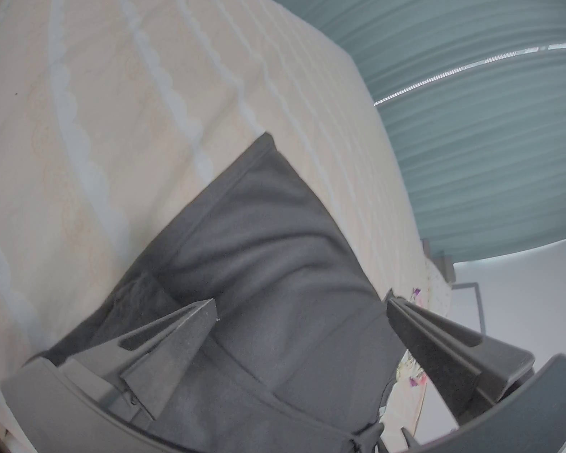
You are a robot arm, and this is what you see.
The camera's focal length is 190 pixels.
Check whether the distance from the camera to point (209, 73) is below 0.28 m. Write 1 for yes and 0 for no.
1
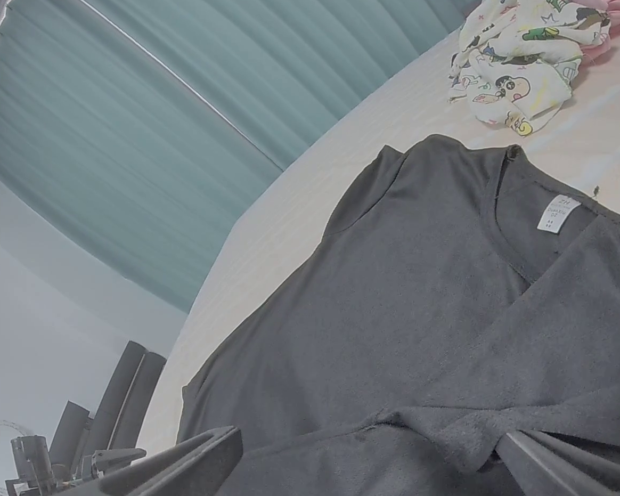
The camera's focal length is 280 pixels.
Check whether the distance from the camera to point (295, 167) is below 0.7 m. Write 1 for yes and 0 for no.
0
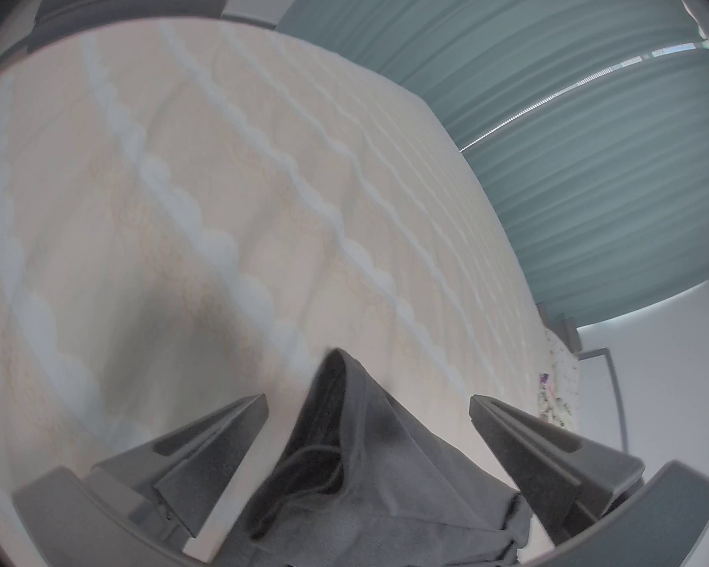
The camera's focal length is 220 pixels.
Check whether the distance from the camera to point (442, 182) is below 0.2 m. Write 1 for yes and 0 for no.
0
